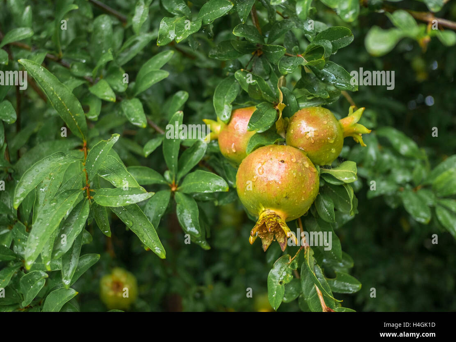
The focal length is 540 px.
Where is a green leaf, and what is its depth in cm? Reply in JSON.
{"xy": [59, 97], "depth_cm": 32.1}
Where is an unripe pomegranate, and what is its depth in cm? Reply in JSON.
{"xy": [276, 190], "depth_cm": 29.6}
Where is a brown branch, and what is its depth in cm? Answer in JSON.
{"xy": [100, 5], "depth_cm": 50.0}
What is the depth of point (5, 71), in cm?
40.6
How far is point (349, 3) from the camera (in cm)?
27.5
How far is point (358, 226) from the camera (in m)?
0.656
